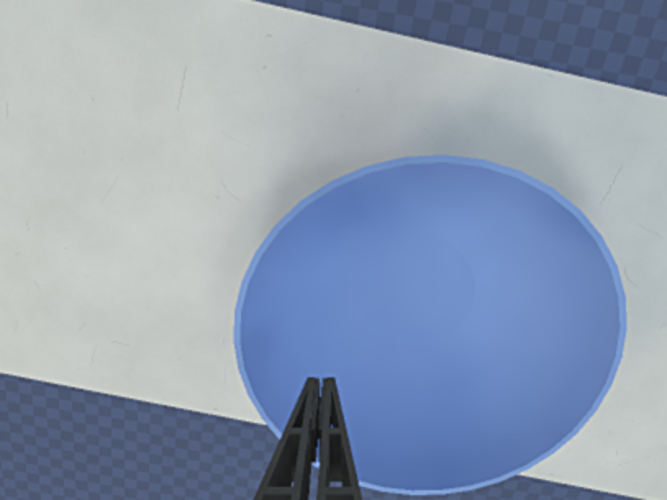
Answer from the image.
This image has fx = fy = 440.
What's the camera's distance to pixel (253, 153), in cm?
Estimated at 23.5 cm.
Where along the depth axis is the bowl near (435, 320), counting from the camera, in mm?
261 mm, roughly.
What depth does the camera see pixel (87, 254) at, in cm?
Maybe 26.4 cm.
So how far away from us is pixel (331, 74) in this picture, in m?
0.218 m or so.
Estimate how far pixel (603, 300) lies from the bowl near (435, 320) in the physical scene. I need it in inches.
About 3.6 in apart.
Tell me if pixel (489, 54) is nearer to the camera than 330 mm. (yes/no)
Yes.
